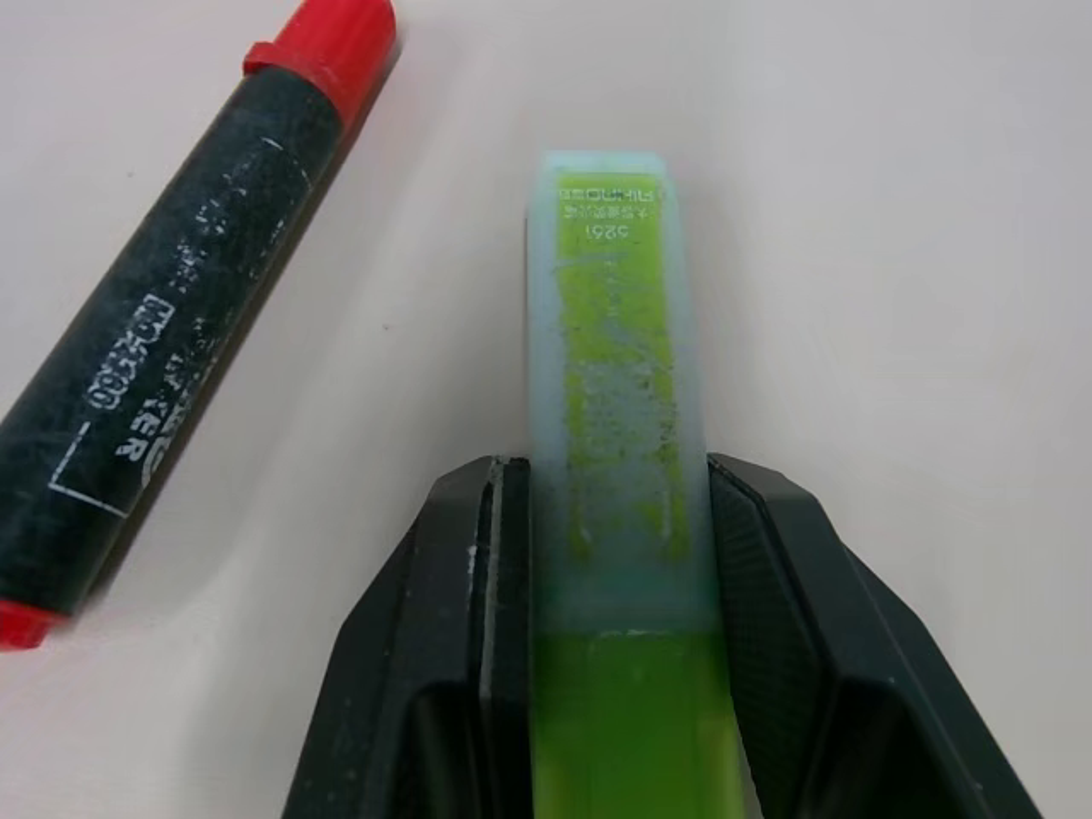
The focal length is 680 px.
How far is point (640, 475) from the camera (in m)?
0.09
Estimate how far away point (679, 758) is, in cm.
7.5
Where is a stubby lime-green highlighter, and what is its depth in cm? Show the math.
Pixel: (611, 429)
Edge pixels: (531, 491), (706, 483)
Size in the image = √((706 - 531)² + (491 - 483)²) = 175 px
Actual size ≈ 2.3 cm
Distance from the camera = focal length × actual size / size in the image = 680 × 2.3 / 175 = 8.9 cm
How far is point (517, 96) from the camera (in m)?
0.13
